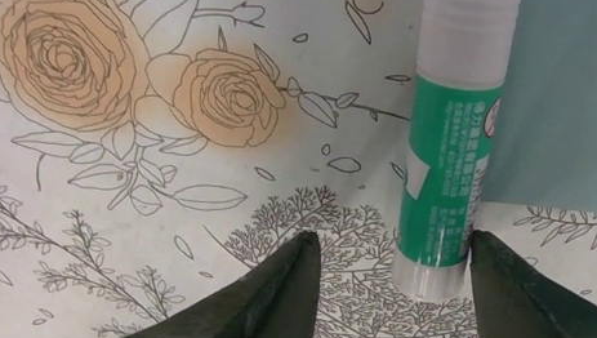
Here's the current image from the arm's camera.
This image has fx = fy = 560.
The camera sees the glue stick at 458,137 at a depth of 4.7 inches.
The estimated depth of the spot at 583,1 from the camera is 4.6 inches.
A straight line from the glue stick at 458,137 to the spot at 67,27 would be 3.8 inches long.
